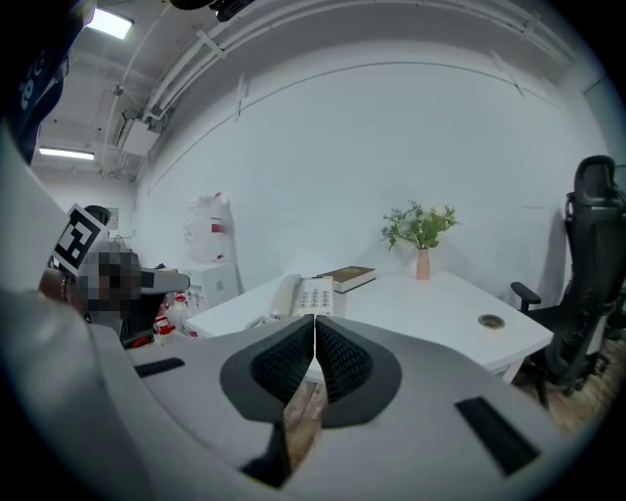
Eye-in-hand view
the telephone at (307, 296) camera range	40.6 centimeters
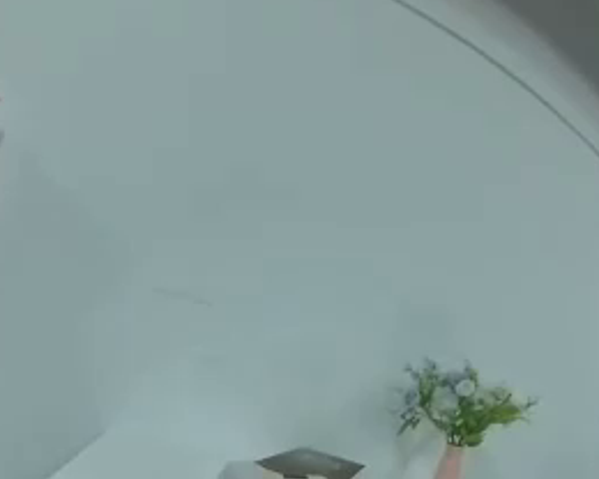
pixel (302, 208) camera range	83.8 centimeters
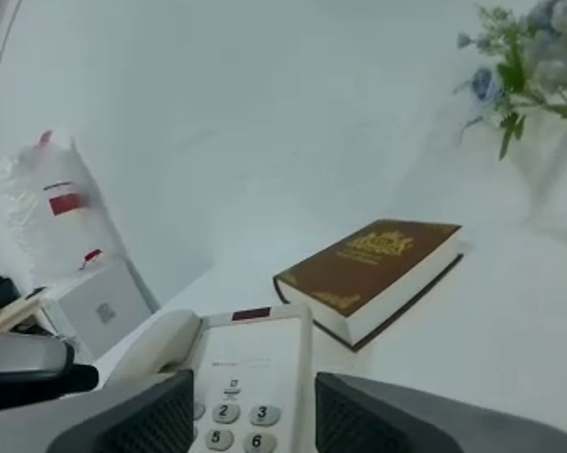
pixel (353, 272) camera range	29.5 centimeters
